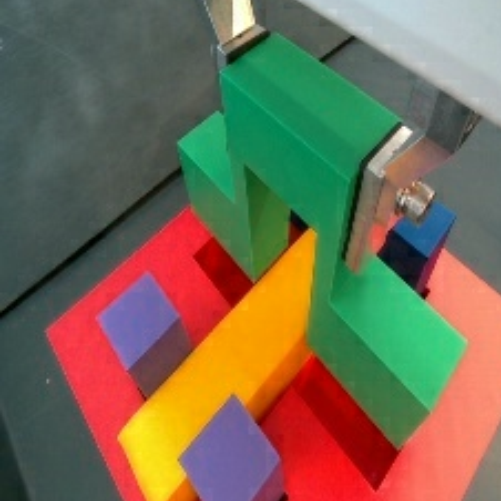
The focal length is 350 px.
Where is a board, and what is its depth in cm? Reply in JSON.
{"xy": [459, 426], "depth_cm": 19.2}
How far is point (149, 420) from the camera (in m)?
0.17
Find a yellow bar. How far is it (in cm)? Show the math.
Location: (231, 362)
Edge pixels: (199, 346), (271, 404)
Apparent size = √((271 - 199)² + (404 - 346)²) = 92 px
Physical size ≈ 4.9 cm
Depth = focal length · physical size / apparent size = 350 · 4.9 / 92 = 18.6 cm
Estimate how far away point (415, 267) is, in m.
0.19
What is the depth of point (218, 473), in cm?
13.5
